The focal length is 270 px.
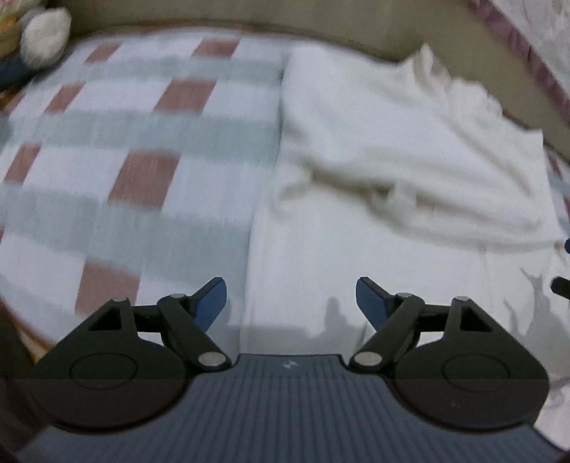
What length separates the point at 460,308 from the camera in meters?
0.081

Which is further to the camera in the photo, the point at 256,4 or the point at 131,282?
the point at 256,4

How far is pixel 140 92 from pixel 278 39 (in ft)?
0.838

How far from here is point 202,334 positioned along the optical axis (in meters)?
0.074

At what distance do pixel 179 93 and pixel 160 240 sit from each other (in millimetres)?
207

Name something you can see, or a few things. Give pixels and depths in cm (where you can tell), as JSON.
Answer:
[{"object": "white plush toy", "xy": [42, 32]}, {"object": "white fleece garment", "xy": [392, 142], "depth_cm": 23.8}, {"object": "sleeve cuff", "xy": [395, 199], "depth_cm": 22.7}, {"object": "checked bed cover", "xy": [143, 124], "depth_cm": 27.5}, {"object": "beige padded headboard", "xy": [250, 14], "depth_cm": 36.9}]

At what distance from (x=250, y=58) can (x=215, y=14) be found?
0.564 feet

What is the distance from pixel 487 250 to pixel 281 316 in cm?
25.2

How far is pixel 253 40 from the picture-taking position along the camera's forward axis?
0.374 metres

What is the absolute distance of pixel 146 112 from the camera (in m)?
0.285

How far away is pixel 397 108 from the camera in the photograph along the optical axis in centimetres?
27.2

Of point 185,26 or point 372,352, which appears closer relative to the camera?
point 372,352

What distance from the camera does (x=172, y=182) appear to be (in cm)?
25.0

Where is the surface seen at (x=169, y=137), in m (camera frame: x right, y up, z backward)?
(-0.135, 0.102, -0.270)

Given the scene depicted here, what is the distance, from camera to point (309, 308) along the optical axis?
213mm

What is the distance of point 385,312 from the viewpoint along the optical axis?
4.08 inches

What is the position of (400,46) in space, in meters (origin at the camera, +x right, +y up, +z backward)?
(0.209, 0.331, -0.368)
